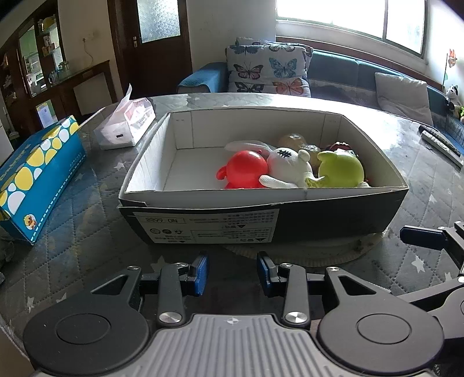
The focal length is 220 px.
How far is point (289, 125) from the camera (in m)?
0.315
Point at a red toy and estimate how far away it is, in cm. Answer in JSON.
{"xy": [246, 170], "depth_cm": 23.2}
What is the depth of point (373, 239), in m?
0.210
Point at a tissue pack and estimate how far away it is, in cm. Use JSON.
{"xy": [128, 128], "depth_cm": 33.8}
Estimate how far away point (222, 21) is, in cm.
138.1
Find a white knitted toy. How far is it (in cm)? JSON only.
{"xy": [287, 168], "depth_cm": 23.3}
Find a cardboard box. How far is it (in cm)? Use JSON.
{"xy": [261, 220], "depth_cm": 17.6}
